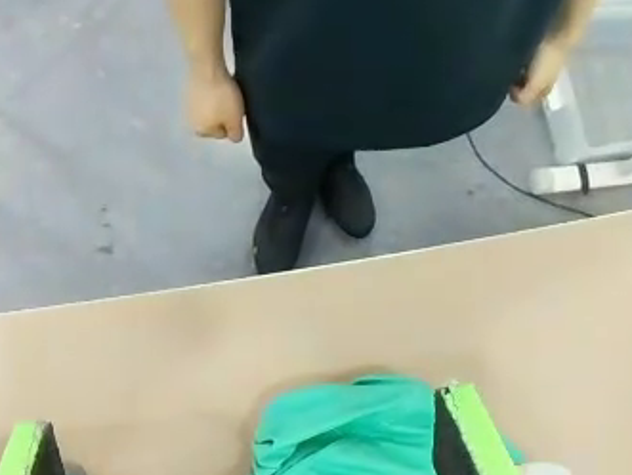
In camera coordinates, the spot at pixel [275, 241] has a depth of 1.36 m.
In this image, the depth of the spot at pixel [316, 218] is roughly 1.50 m.
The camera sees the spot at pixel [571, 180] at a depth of 1.57 m.
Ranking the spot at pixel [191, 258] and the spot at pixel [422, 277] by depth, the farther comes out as the spot at pixel [191, 258].
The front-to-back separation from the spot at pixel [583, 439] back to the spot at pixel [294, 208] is 0.72 m.
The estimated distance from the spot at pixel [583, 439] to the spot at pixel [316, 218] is 0.97 m.
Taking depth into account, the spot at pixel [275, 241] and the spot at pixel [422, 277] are 0.77 m apart.
